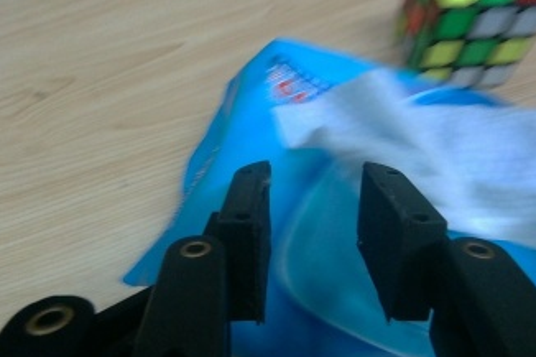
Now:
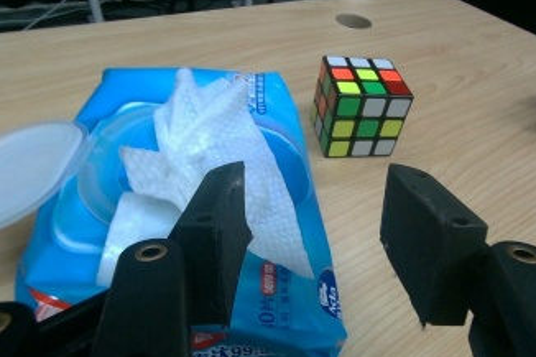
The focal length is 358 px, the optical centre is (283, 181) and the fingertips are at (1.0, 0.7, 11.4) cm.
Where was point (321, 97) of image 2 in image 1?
[416, 5]
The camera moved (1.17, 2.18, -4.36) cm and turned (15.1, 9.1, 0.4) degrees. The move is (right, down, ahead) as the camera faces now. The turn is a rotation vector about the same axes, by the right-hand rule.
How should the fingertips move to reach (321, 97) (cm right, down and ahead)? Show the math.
Match in image 1: (416, 5)
Lens distortion: small
Without the rotation = (416, 5) rotated by (-15.1, -9.1, -0.4) degrees = (345, 115)
Disparity in x = 345 - 321 = 24 px
Pixels from centre = 345 - 283 = 62 px
Depth = (focal length * move right - pixels from centre * move ahead) / disparity = (358 * 1.17 - 62 * (-4.36)) / 24 = (418.86 - (-270.32)) / 24 = 689.18 / 24 = 28.7 cm
Right of the camera = (x - centre x) * depth / focal length = (321 - 283) * 28.7 / 358 = 3.0 cm
Down from the camera = (y - centre y) * depth / focal length = (97 - 181) * 28.7 / 358 = -6.7 cm
Offset = (right, down, depth) - fingertips = (3.0, -6.7, 28.7) - (1.0, 0.7, 11.4) = (2.0, -7.4, 17.3) cm
Would the fingertips close on that exact spot? no
